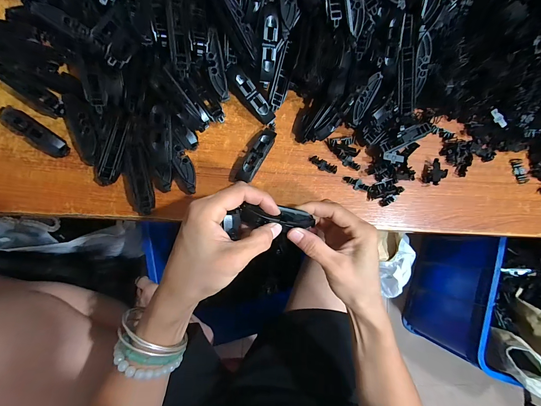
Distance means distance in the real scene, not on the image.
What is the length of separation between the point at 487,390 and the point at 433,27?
1175mm

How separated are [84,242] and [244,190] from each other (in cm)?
54.7

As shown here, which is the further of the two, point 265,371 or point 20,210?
point 265,371

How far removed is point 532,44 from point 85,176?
1.693 feet

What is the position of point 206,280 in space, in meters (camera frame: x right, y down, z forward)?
(-0.047, 0.058, 0.194)

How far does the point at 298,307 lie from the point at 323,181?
0.250m

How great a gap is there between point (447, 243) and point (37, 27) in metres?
0.982

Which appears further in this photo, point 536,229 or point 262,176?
point 536,229

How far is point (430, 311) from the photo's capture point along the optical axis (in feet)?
2.680

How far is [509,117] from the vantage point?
32.8 centimetres

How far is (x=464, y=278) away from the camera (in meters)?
0.712

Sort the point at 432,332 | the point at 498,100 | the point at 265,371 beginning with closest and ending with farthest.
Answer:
the point at 498,100
the point at 265,371
the point at 432,332

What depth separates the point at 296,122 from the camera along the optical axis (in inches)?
12.81

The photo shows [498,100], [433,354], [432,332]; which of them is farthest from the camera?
[433,354]

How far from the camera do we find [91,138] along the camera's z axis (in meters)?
0.281

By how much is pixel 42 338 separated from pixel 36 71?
0.903ft

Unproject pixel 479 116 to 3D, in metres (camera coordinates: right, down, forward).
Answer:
(0.281, -0.116, 0.339)

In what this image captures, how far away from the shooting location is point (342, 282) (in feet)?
0.760

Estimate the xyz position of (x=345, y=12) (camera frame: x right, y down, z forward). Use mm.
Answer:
(78, -195, 263)

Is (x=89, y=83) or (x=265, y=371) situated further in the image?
(x=265, y=371)

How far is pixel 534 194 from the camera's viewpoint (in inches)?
13.54

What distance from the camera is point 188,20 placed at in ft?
0.878

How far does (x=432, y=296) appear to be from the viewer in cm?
81.5
